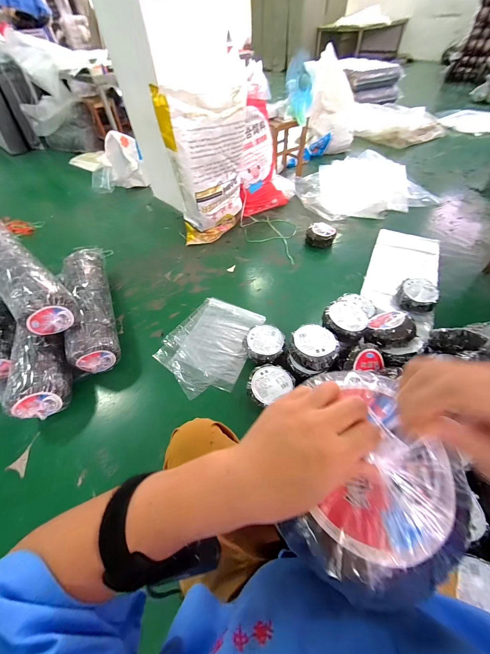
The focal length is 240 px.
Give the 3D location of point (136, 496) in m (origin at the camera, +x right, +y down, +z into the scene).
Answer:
(-0.086, 0.134, 0.194)

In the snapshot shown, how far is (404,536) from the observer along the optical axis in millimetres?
181

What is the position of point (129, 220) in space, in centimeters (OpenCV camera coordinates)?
(-89.7, -82.6, 189.9)

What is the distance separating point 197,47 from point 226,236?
100.3 centimetres

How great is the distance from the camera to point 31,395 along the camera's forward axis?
834 mm

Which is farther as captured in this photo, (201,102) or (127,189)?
(127,189)

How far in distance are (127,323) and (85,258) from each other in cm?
41.5

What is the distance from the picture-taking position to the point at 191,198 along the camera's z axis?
1347mm

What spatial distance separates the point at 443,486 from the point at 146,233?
1969 mm

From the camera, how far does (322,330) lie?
3.121 feet

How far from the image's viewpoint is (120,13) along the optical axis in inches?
49.92

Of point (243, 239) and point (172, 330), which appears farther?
point (243, 239)

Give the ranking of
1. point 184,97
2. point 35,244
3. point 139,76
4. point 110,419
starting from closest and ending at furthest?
point 110,419
point 184,97
point 139,76
point 35,244

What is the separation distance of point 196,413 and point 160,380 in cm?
22.1

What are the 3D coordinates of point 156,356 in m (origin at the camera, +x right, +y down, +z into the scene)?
(-0.398, 0.133, 1.107)

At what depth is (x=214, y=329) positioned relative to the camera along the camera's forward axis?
1.190 meters

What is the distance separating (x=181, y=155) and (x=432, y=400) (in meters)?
1.406

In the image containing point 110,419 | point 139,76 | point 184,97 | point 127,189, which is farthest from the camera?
point 127,189

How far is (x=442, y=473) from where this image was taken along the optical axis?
0.683 feet

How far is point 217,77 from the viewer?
4.428 feet

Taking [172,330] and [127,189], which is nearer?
[172,330]

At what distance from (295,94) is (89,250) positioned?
1633 mm

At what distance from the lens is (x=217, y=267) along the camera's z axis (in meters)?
1.530
